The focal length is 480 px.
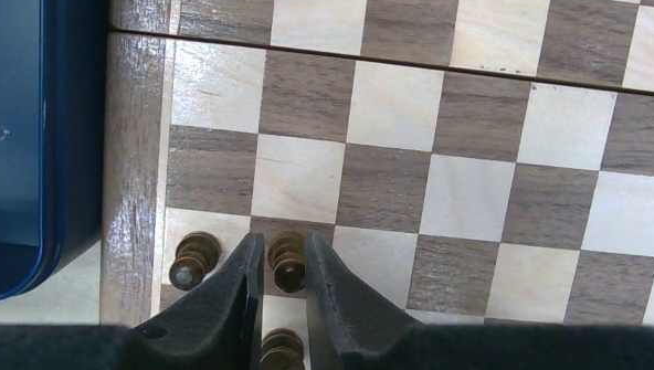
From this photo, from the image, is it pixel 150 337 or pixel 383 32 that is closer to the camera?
pixel 150 337

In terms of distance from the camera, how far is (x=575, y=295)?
18.6cm

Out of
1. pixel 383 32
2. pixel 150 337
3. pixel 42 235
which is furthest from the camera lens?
pixel 383 32

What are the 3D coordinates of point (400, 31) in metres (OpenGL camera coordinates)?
(0.024, 0.051, -0.164)

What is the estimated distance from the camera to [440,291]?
7.16 inches

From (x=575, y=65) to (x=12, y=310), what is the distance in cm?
24.1

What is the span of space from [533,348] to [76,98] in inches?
5.66

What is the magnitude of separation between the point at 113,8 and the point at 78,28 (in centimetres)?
2.2

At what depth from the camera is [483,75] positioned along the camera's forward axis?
0.555ft

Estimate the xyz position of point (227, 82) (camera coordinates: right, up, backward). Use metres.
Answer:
(-0.034, 0.035, -0.162)

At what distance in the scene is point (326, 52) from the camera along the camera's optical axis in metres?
0.163

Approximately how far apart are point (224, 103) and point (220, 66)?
0.48 inches

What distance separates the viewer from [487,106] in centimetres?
17.1

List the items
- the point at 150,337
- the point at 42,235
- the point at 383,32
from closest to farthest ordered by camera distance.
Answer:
the point at 150,337 → the point at 42,235 → the point at 383,32

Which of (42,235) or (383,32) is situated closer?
(42,235)

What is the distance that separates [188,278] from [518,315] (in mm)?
124

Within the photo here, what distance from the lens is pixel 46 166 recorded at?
5.15 inches

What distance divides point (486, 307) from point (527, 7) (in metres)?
0.108

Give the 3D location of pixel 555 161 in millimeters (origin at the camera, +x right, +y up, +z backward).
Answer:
(81, 8, -176)

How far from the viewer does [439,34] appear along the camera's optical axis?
16.5 cm

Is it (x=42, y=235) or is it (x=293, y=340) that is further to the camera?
(x=293, y=340)

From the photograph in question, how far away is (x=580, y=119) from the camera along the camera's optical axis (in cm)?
17.4

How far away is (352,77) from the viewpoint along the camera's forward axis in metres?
0.165
